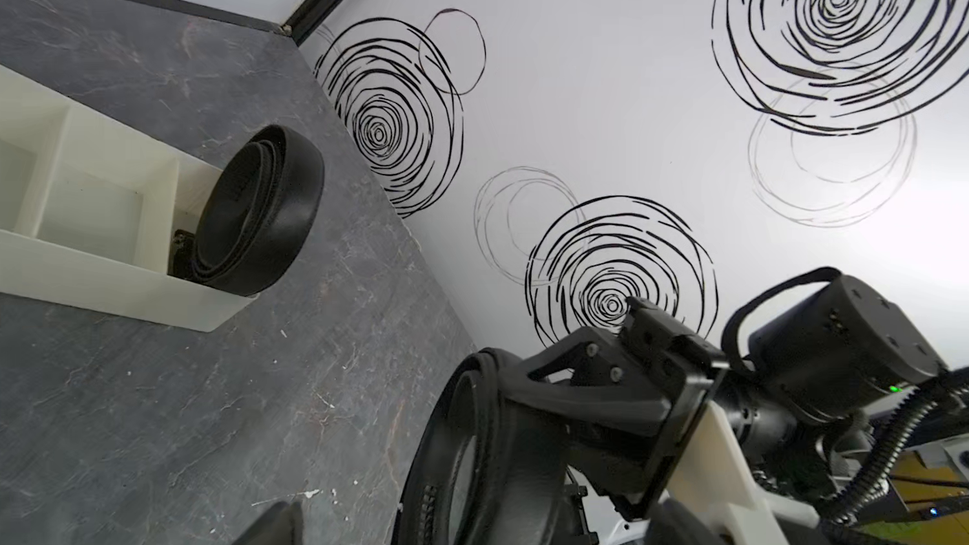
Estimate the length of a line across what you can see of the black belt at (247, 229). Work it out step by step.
Physical span ≈ 13.1 cm
Edges: (207, 285), (311, 142)
Apparent span = sqrt((311 - 207)^2 + (285 - 142)^2) = 177 px
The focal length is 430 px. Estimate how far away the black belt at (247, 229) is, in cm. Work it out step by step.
Distance from the camera = focal length * physical span / apparent span = 430 * 13.1 / 177 = 31.8 cm
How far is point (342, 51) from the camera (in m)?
0.753
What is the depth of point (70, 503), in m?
0.272
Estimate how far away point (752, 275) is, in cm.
67.5
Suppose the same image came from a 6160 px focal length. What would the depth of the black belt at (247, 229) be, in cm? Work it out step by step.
Distance from the camera = focal length * physical span / apparent span = 6160 * 13.1 / 177 = 455.9 cm
